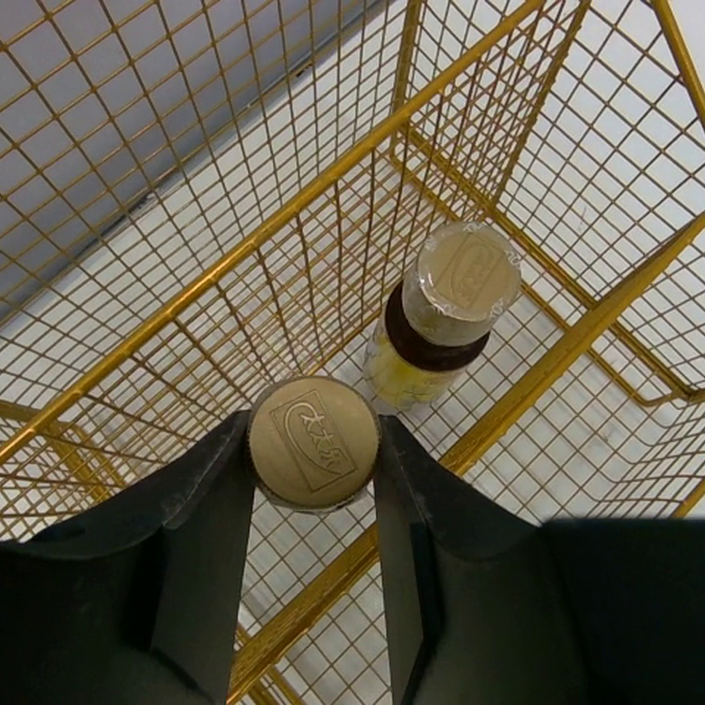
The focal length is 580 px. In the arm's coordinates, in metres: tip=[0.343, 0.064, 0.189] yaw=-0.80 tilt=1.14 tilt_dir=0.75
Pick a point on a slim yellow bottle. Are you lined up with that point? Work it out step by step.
Slim yellow bottle: pixel (313, 441)
Spot straight below the gripper: (316, 427)
Offset right in the picture ≈ -0.001 m
Offset up in the picture ≈ -0.006 m
Picture right, in the arm's axes = (cos(yaw), sin(yaw)) = (cos(-0.80), sin(-0.80)) = (0.697, -0.717)
Picture up, in the arm's axes = (-sin(yaw), cos(yaw)) = (0.717, 0.697)
Move = offset right × picture right + offset up × picture up = -0.001 × (0.697, -0.717) + (-0.006) × (0.717, 0.697) = (-0.005, -0.003) m
Target = tip + move = (0.343, 0.064) + (-0.005, -0.003) = (0.338, 0.061) m
Distance to move = √((-0.005)² + (-0.003)²) = 0.006 m
Lined up (within 0.02 m)? 0.006 < 0.02, so yes
